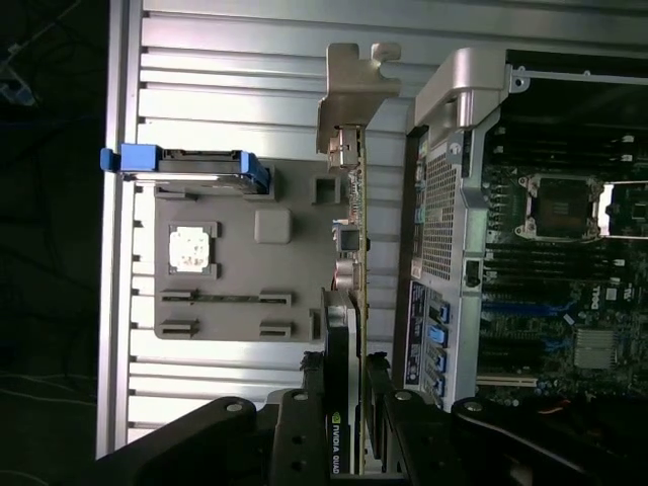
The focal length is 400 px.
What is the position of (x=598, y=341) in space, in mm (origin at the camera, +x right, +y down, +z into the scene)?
(317, 108, 452)

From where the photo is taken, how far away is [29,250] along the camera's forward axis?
1.291 metres

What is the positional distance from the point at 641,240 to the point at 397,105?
32.0 cm

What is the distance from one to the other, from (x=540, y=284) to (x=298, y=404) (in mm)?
431

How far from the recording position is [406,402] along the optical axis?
10.6 cm

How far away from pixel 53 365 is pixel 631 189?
1.598 metres

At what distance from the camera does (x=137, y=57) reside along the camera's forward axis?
456 millimetres

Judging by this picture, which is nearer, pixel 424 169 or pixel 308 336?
pixel 424 169

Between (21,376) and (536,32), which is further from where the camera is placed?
(21,376)

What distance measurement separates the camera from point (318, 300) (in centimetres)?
46.6

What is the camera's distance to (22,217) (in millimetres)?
1284

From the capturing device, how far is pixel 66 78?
4.139ft

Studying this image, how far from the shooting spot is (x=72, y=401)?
1329 mm

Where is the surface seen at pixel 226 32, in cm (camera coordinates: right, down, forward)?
(-11.1, -24.7, 45.4)

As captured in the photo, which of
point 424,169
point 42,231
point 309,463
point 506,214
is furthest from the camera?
point 42,231

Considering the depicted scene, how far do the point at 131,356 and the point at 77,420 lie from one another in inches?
44.99

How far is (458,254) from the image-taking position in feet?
1.014
